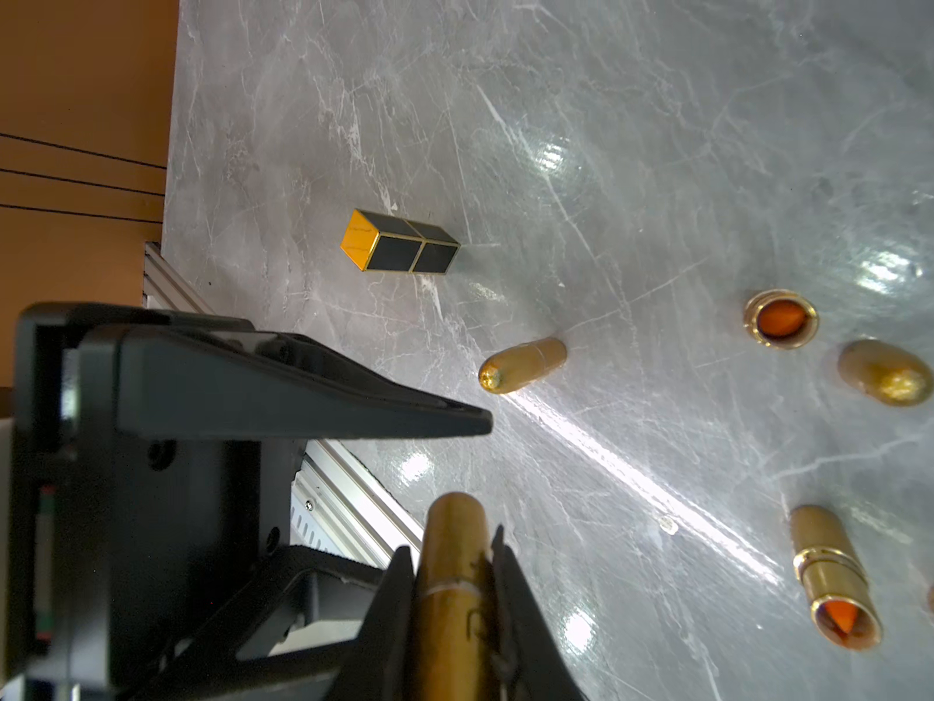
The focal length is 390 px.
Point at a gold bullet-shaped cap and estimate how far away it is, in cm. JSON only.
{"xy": [826, 563], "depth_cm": 13.7}
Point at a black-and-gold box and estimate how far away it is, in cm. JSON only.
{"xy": [390, 244], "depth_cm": 20.9}
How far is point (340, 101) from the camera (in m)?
0.31
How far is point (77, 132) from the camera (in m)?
0.45
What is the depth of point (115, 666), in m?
0.09
